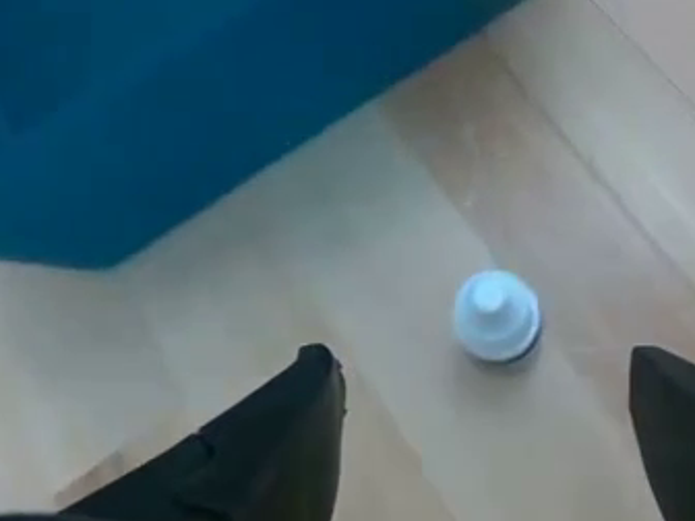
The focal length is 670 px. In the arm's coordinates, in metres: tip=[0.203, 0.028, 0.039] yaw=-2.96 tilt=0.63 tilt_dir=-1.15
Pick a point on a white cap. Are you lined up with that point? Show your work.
White cap: at (497, 313)
Where the gripper would land if lowered vertically: (508, 389)
Gap right in the image ~ -0.001 m
Gap up in the image ~ 0.013 m
Image right, in the arm's axes = (cos(yaw), sin(yaw)) = (cos(-2.96), sin(-2.96)) = (-0.984, -0.181)
Image up, in the arm's axes = (-sin(yaw), cos(yaw)) = (0.181, -0.984)
Move = gap right * image right + gap up * image up = -0.001 * (-0.984, -0.181) + 0.013 * (0.181, -0.984) = (0.003, -0.013) m
New position = tip + move = (0.203, 0.028) + (0.003, -0.013) = (0.206, 0.015) m
Distance to move = sqrt(0.003**2 + (-0.013)**2) = 0.013 m
Lined up (within 0.02 m)? 0.013 < 0.02, so yes
